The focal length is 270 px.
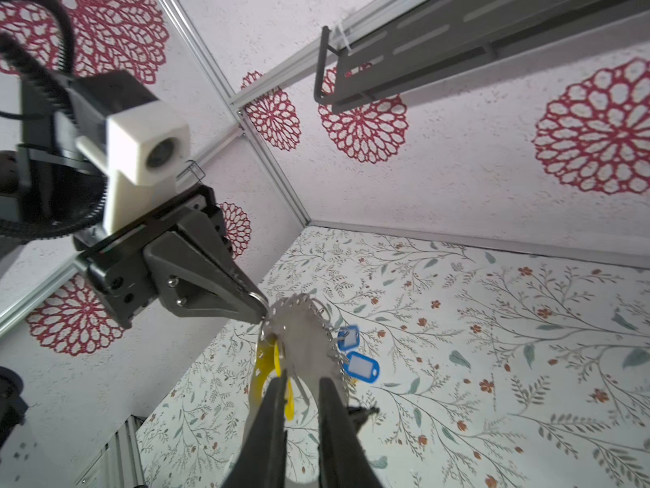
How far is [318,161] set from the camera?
742mm

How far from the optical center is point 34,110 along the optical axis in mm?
163

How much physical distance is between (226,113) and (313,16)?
400 millimetres

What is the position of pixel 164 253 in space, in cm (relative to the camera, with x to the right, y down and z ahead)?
(-9.9, 0.6, 15.9)

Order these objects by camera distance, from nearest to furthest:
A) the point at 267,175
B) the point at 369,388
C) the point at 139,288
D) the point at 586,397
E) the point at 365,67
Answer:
the point at 139,288 < the point at 586,397 < the point at 365,67 < the point at 369,388 < the point at 267,175

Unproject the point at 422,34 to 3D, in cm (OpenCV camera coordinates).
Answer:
(11.9, -24.3, 34.3)

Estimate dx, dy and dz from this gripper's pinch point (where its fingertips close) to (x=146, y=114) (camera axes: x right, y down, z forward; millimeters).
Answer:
(-77, -106, 27)

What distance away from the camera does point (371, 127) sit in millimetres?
567

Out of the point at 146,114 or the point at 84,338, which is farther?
the point at 84,338

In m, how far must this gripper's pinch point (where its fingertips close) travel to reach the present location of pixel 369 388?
0.412

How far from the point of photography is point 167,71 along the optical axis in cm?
65.2

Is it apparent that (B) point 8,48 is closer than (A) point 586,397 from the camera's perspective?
Yes

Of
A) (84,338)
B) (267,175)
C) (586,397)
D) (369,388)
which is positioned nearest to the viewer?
(586,397)

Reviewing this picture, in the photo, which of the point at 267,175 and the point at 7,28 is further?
the point at 267,175

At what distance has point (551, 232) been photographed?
0.501m

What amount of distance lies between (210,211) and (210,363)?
1.968 ft

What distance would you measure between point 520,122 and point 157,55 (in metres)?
0.781

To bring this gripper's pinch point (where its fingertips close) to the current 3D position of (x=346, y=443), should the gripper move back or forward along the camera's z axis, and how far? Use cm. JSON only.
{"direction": "back", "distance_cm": 2.8}

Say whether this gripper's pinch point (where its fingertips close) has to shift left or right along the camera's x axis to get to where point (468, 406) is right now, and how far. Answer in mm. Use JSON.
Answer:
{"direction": "right", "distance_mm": 198}

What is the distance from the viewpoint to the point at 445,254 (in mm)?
578

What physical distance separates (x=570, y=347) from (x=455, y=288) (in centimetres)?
16.4

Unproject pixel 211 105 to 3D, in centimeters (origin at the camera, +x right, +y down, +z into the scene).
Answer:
(-32.0, -36.5, 73.2)

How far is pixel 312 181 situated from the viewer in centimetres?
82.2

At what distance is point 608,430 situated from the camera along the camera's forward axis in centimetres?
31.9

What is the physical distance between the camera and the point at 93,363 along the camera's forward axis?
2.041 ft

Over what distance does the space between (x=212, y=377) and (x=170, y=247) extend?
0.595 m

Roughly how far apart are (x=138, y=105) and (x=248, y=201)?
0.747 metres
